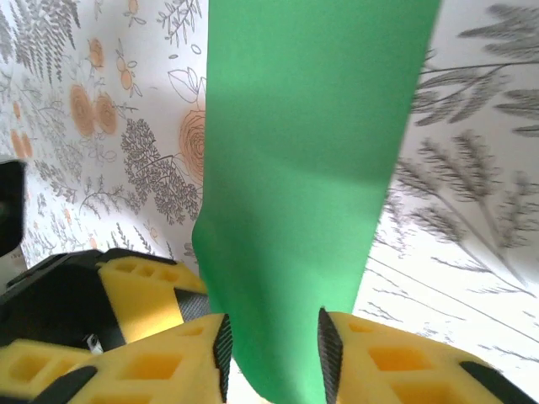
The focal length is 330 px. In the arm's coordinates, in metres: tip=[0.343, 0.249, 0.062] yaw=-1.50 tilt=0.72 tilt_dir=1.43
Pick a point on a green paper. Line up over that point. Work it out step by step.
Green paper: at (312, 79)
Going straight down, the gripper lands at: (358, 261)
Gap right in the picture: about -0.021 m
Gap up in the picture: about 0.069 m
Picture right, in the arm's axes = (cos(yaw), sin(yaw)) = (cos(-1.50), sin(-1.50)) = (0.071, -0.997)
Picture up, in the arm's axes = (-sin(yaw), cos(yaw)) = (0.997, 0.071)
Move = gap right * picture right + gap up * picture up = -0.021 * (0.071, -0.997) + 0.069 * (0.997, 0.071) = (0.067, 0.026) m
New position = tip + move = (0.343, 0.249) + (0.067, 0.026) = (0.410, 0.275) m
Distance to move = sqrt(0.067^2 + 0.026^2) = 0.072 m
Already lined up (within 0.02 m)? 0.072 >= 0.02, so no
